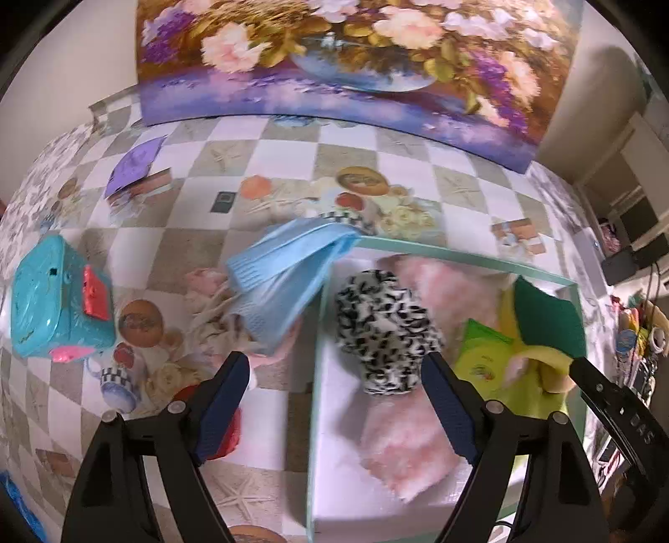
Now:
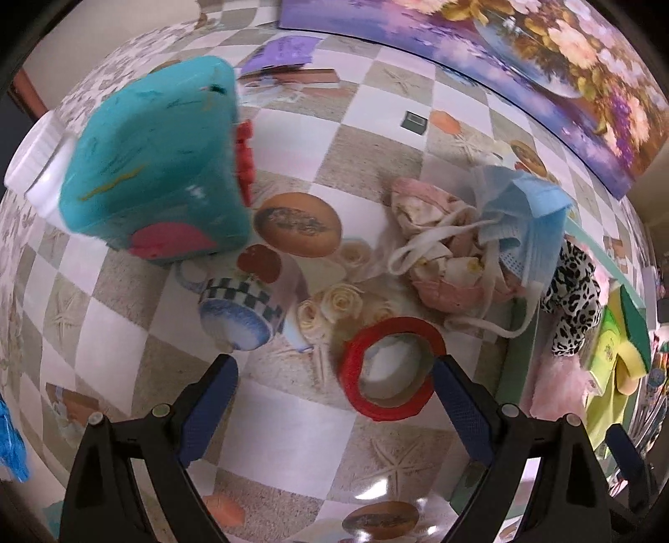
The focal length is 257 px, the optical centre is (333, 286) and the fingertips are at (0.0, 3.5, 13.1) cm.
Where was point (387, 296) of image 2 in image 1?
[196, 368]
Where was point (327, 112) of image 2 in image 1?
[157, 219]
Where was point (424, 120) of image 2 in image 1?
[233, 194]
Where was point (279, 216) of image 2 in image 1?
[129, 320]
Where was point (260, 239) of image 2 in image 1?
[122, 338]
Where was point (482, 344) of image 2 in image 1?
[289, 395]
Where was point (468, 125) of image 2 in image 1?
[281, 179]
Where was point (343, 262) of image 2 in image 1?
[167, 347]
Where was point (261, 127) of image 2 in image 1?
[118, 247]
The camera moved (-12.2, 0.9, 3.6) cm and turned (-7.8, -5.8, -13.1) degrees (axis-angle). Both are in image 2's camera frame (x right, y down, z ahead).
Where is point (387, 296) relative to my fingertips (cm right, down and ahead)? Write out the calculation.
Match in image 1: (196, 368)
Lens distortion: too large to triangulate
Estimated depth ≈ 14.2 cm
Right of the camera = (x − centre x) × depth ÷ focal length = (387 − 333) × 14.2 ÷ 257 = 3.0 cm
Down from the camera = (y − centre y) × depth ÷ focal length = (296 − 286) × 14.2 ÷ 257 = 0.6 cm
Offset = (right, down, depth) − fingertips = (3.0, 0.6, 14.2) − (0.0, 3.5, 13.1) = (3.0, -2.9, 1.1) cm
Between the fingers? no
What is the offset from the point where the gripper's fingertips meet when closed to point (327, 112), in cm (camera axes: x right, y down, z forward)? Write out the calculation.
Match in image 1: (157, 219)
Lens distortion: too large to triangulate
Estimated depth ≈ 16.5 cm
Right of the camera ≈ -0.5 cm
Down from the camera ≈ -13.5 cm
Offset = (right, down, depth) − fingertips = (-0.5, -13.5, 16.5) − (0.0, 3.5, 13.1) = (-0.5, -17.0, 3.4) cm
Between the fingers? no
